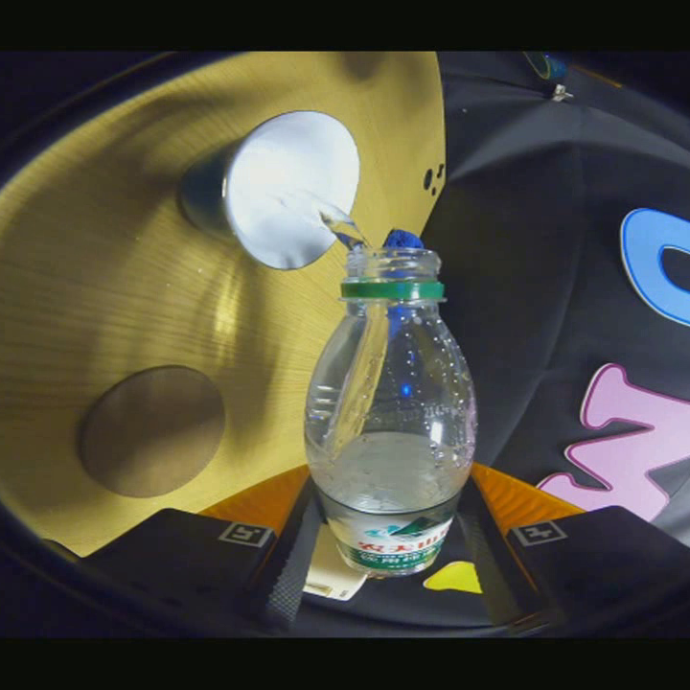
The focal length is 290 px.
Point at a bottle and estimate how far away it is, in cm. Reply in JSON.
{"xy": [390, 425], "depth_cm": 9.2}
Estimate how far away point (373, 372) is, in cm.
9.2
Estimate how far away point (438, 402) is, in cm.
9.4
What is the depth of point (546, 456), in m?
0.380
